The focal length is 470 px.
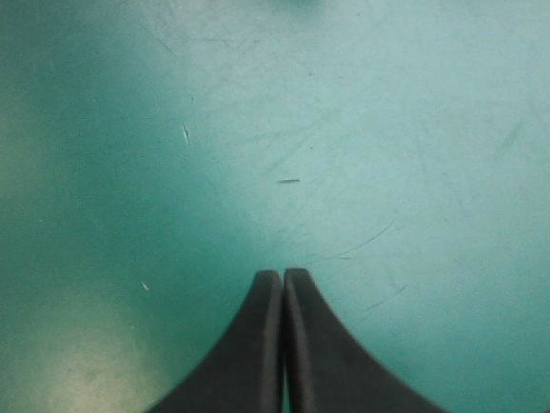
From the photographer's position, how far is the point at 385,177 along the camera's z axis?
0.208 m

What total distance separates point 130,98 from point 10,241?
81mm

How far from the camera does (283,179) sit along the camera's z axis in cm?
20.8

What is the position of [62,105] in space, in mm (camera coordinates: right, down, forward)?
(-97, -47, 216)

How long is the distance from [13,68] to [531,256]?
24.6cm

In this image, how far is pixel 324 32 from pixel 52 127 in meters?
0.133

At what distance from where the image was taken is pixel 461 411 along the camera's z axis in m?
0.192

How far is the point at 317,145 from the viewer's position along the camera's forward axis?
0.691 feet

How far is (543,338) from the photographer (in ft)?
0.642

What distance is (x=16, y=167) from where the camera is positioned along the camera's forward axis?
212 mm

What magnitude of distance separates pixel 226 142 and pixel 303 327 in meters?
0.136

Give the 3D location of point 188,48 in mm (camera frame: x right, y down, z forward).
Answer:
(-41, -75, 220)

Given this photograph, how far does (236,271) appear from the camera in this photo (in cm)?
20.2

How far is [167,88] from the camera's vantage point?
0.216 m

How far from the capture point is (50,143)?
213 millimetres

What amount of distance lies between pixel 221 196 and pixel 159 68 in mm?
68

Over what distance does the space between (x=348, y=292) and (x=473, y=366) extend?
0.186 feet

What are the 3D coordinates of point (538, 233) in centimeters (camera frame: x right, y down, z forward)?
(11.2, 1.1, 20.3)
